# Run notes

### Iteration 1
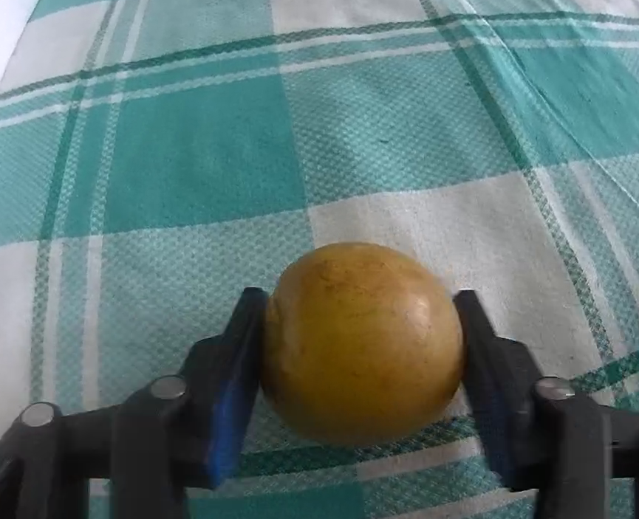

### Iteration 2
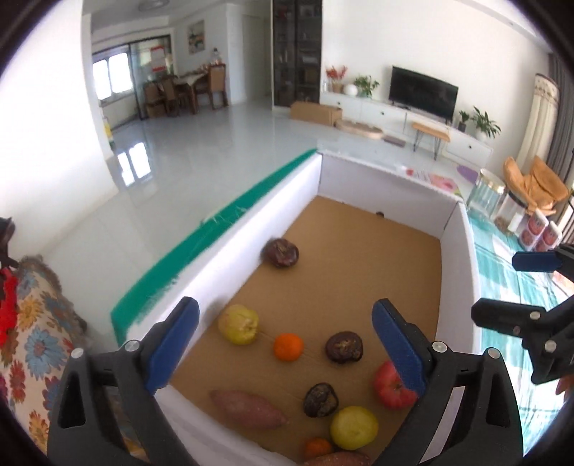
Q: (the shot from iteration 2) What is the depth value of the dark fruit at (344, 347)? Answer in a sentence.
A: The scene depth at the dark fruit at (344, 347) is 22.4 cm.
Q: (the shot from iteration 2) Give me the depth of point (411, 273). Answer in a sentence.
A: Looking through the camera, point (411, 273) is about 31.8 cm away.
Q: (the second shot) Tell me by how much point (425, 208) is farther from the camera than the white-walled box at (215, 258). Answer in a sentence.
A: The camera's distance to point (425, 208) is greater than its distance to the white-walled box at (215, 258) by 13.1 cm.
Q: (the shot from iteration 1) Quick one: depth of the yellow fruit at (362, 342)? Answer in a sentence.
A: The camera sees the yellow fruit at (362, 342) at a depth of 9.0 cm.
